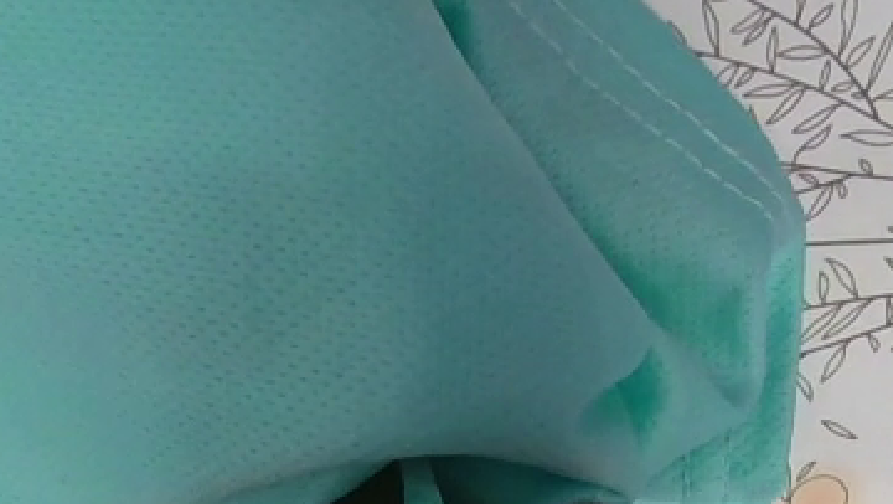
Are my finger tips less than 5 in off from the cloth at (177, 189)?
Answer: Yes
